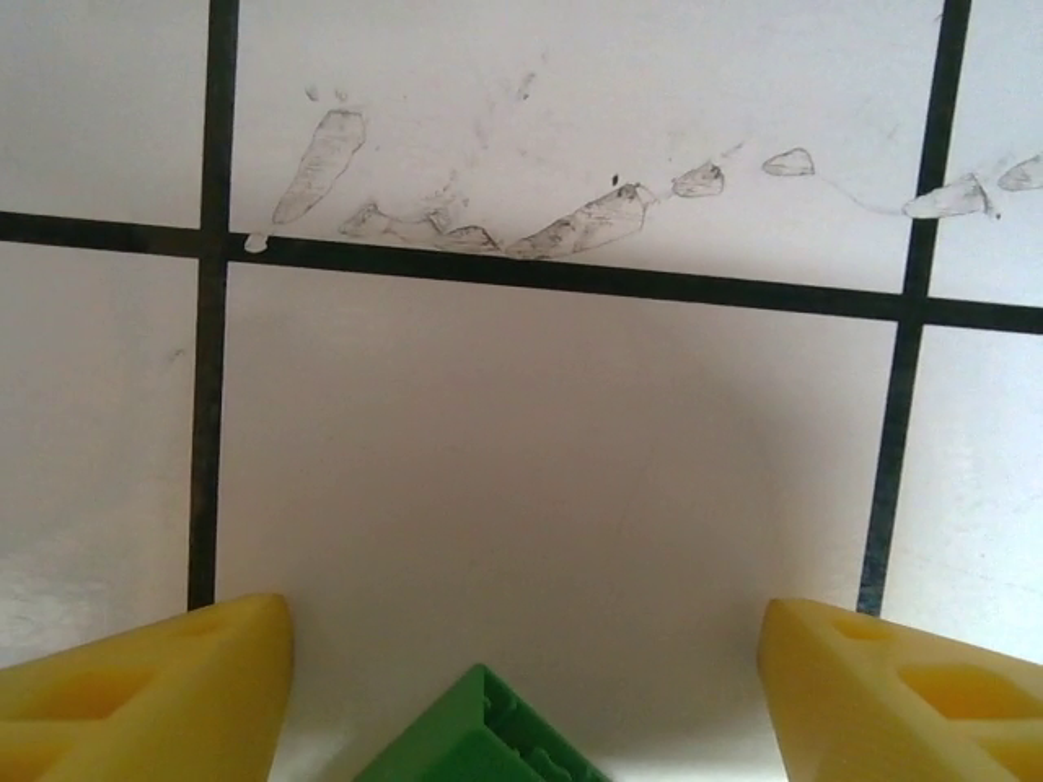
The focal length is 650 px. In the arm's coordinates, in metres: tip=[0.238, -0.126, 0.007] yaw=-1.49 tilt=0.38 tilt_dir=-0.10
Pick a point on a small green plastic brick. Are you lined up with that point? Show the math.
Small green plastic brick: at (481, 737)
Spot straight below the gripper: (527, 624)
Error right in the image ≈ -0.008 m
Error up in the image ≈ -0.008 m
Image right, in the arm's axes = (cos(yaw), sin(yaw)) = (cos(-1.49), sin(-1.49)) = (0.081, -0.997)
Image up, in the arm's axes = (-sin(yaw), cos(yaw)) = (0.997, 0.081)
Move = error right × image right + error up × image up = -0.008 × (0.081, -0.997) + (-0.008) × (0.997, 0.081) = (-0.009, 0.007) m
Goal = tip + move = (0.238, -0.126) + (-0.009, 0.007) = (0.229, -0.119) m
Length of the move = √((-0.009)² + 0.007²) = 0.011 m
Lined up (within 0.02 m)? 0.011 < 0.02, so yes
